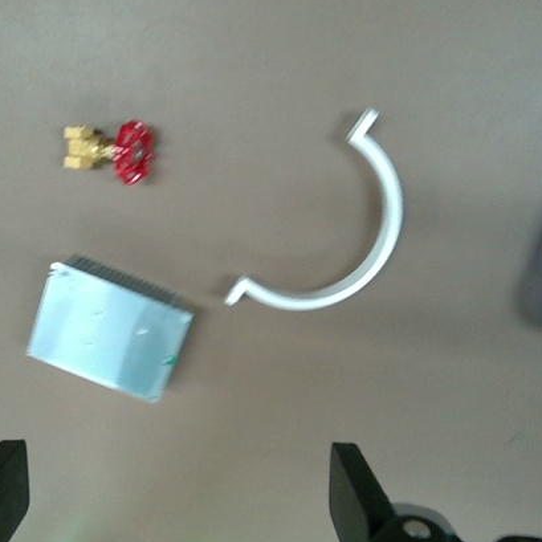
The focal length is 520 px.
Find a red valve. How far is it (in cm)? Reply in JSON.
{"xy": [134, 141], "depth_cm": 41.0}
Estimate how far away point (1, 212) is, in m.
0.480
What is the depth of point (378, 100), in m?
0.423
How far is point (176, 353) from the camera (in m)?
0.466
